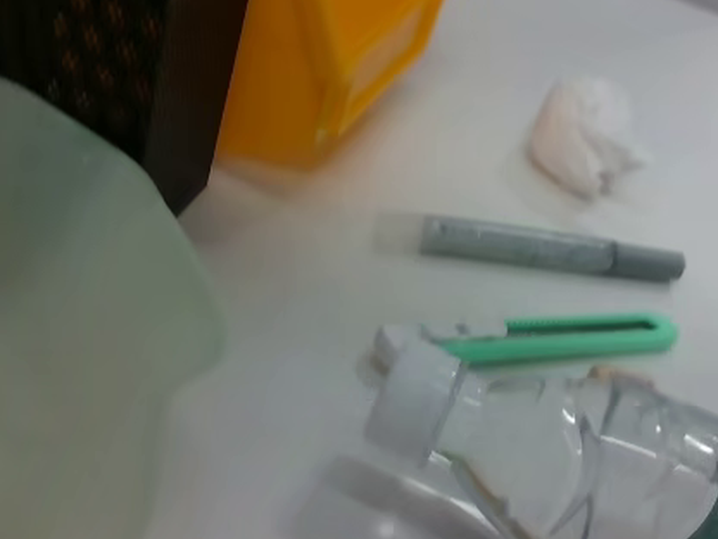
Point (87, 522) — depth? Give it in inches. 10 in
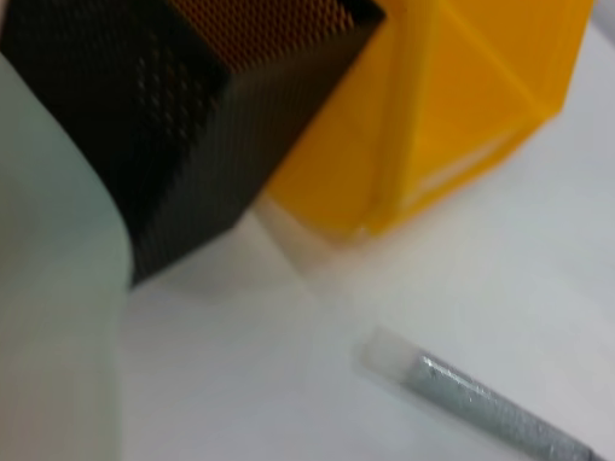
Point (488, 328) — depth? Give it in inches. 13 in
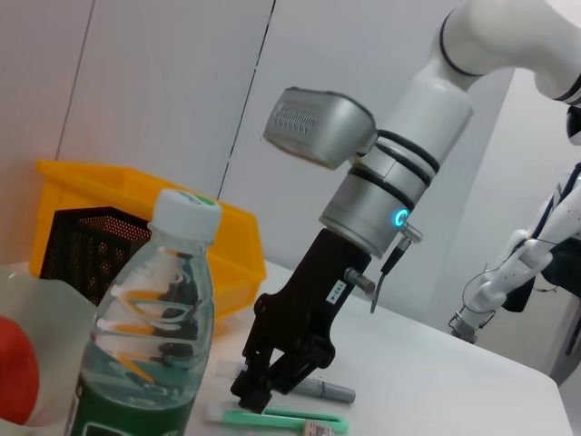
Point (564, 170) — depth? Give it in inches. 88 in
